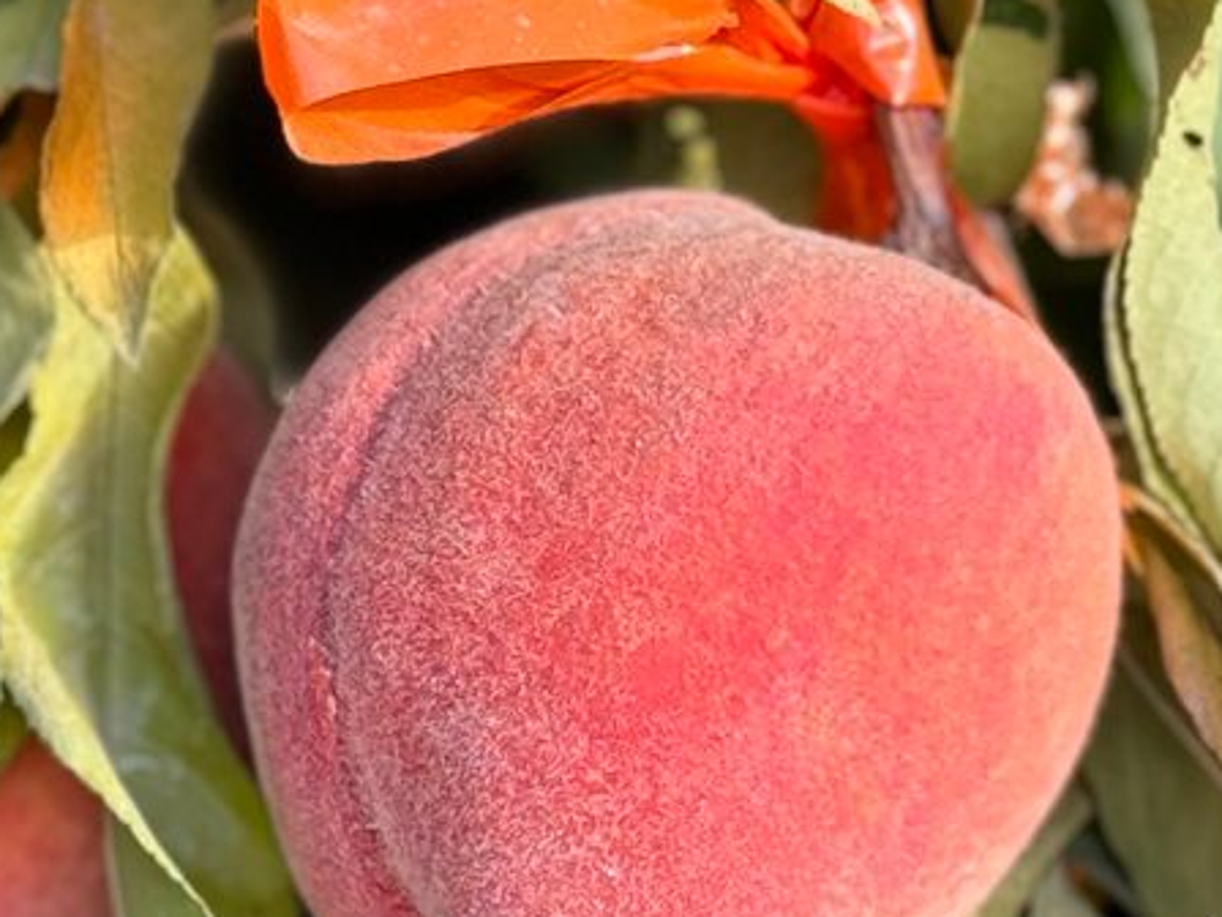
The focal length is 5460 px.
Q1. Where along the depth axis is pixel <642, 255>, counting from the camera?
1. 9.6 centimetres
2. 20.7 centimetres
3. 44.5 centimetres
4. 4.4 centimetres
A1. 3

Q2. Depth to the ripe peach at <666, 620>, please.
1. 61.8 centimetres
2. 42.9 centimetres
A2. 2

Q3. Distance of pixel <784, 55> from camera < 20 centimetres?
1. Yes
2. No
A3. 2

Q4. What depth would a depth sensor at the camera report for pixel <162, 912>?
1. 33.0 centimetres
2. 64.8 centimetres
3. 46.2 centimetres
A4. 3

Q5. Can you tell how far pixel <1187, 670> is from the camera?
1. 45.6 centimetres
2. 96.0 centimetres
A5. 1

